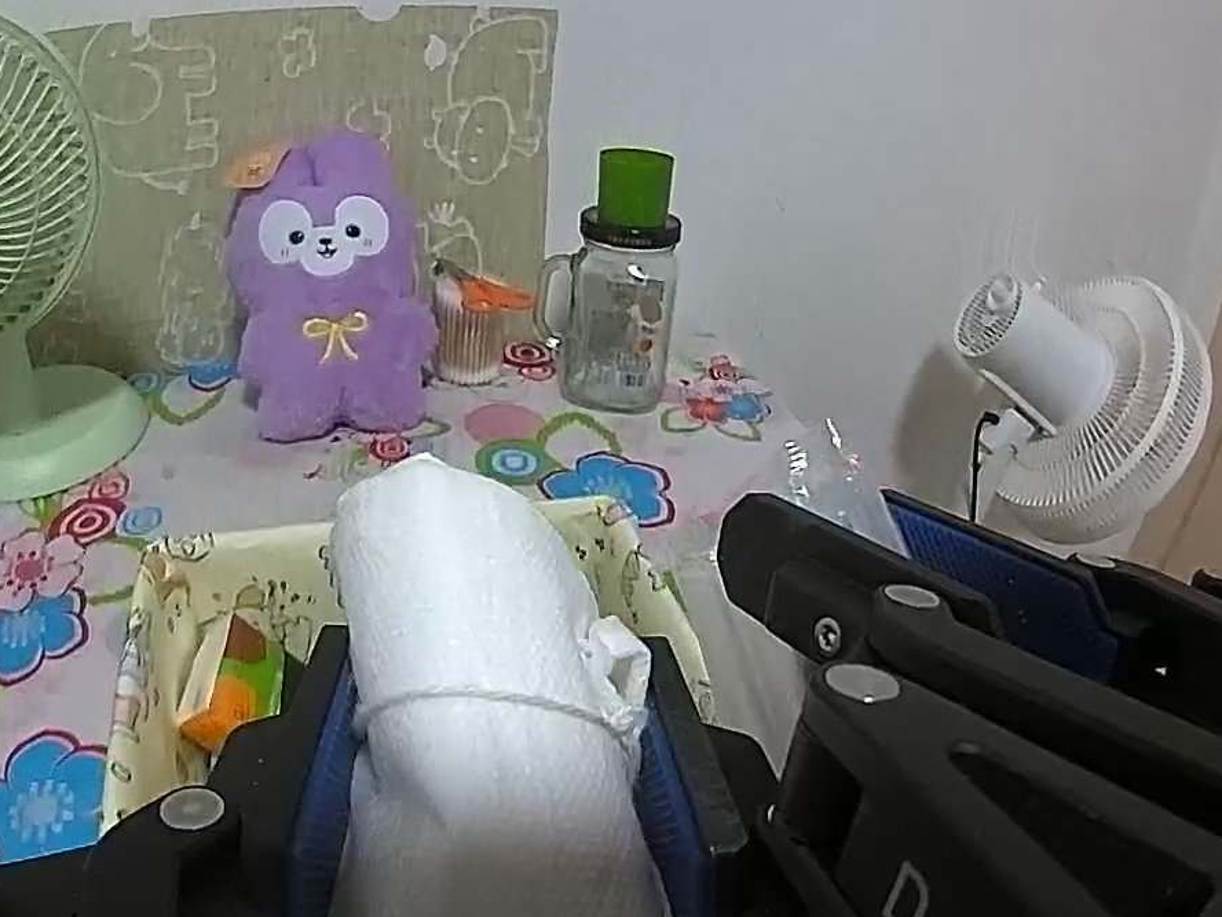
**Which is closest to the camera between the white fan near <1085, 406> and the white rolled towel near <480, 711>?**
the white rolled towel

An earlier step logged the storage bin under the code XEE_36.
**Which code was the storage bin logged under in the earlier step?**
The storage bin was logged under the code XEE_36.

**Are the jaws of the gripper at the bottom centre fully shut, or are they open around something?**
Open around something

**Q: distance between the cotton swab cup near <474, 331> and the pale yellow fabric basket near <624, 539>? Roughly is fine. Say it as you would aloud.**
thirteen inches

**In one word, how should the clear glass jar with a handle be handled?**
Carefully

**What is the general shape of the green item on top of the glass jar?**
It is roughly cylindrical.

